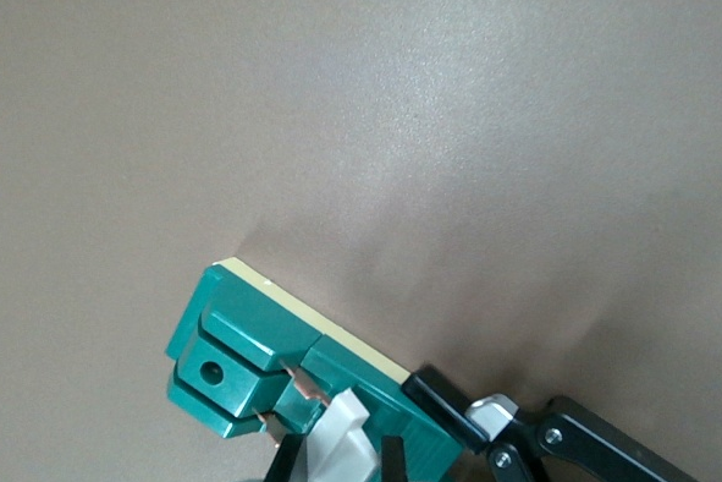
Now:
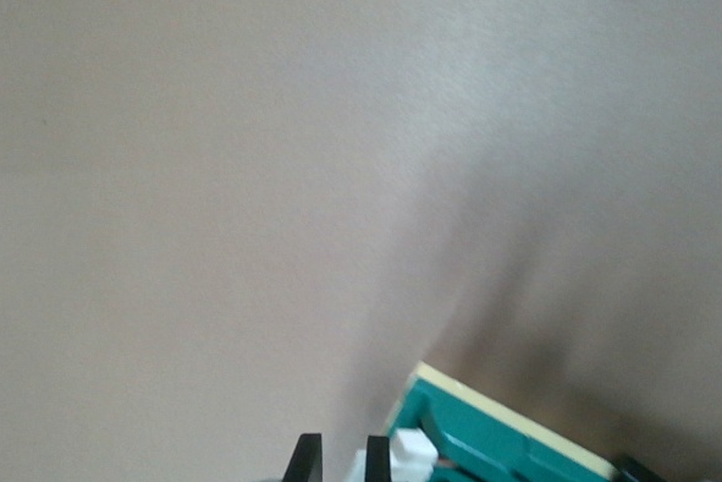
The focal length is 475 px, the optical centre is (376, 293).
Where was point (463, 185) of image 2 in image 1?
[284, 65]
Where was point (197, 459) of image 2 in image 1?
[1, 358]
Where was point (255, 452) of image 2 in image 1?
[64, 351]
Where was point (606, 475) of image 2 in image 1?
[399, 379]
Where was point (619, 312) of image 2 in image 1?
[430, 214]
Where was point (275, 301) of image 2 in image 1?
[88, 182]
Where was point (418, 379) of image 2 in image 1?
[218, 267]
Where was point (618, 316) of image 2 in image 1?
[429, 218]
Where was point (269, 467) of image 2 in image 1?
[77, 370]
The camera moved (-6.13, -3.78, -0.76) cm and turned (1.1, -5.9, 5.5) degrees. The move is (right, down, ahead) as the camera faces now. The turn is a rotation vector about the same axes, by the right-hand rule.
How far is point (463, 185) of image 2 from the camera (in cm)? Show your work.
Same point in image 1: (284, 65)
Lens distortion: small
With the camera's turn undone = (284, 65) rotated by (-1.1, 5.9, -5.5) degrees = (314, 87)
Parallax in x = 314 − 463 = -149 px
Pixels from centre = 314 − 376 = -62 px
Depth = (focal length × move right − pixels from centre × move ahead) / parallax = (475 × (-6.13) − (-62) × (-0.76)) / (-149) = (-2911.75 − 47.12) / (-149) = -2958.87 / (-149) = 19.9 cm
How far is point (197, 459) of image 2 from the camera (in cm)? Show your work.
Same point in image 1: (1, 358)
Lens distortion: small
With the camera's turn undone = (1, 358) rotated by (-1.1, 5.9, -5.5) degrees = (81, 393)
Parallax in x = 81 − 197 = -116 px
Pixels from centre = 81 − 376 = -295 px
Depth = (focal length × move right − pixels from centre × move ahead) / parallax = (475 × (-6.13) − (-295) × (-0.76)) / (-116) = (-2911.75 − 224.2) / (-116) = -3135.95 / (-116) = 27.0 cm
